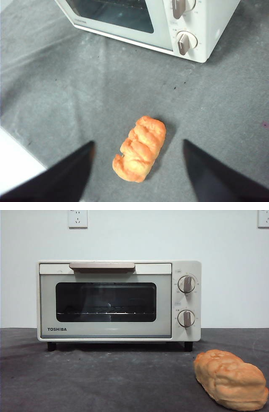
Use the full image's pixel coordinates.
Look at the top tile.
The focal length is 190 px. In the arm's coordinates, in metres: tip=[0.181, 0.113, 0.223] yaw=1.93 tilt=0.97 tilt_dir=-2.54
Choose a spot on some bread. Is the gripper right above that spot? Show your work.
Bread: pixel (140, 148)
Going straight down, the gripper lands at: (181, 189)
Error right in the image ≈ -0.051 m
Error up in the image ≈ 0.054 m
Image right, in the arm's axes = (cos(yaw), sin(yaw)) = (cos(1.93), sin(1.93)) = (-0.352, 0.936)
Image up, in the arm's axes = (-sin(yaw), cos(yaw)) = (-0.936, -0.352)
Move = error right * image right + error up * image up = -0.051 * (-0.352, 0.936) + 0.054 * (-0.936, -0.352) = (-0.033, -0.067) m
New position = tip + move = (0.181, 0.113) + (-0.033, -0.067) = (0.148, 0.046) m
Length of the move = sqrt((-0.033)^2 + (-0.067)^2) = 0.075 m
Lined up (within 0.02 m)? 0.075 >= 0.02, so no
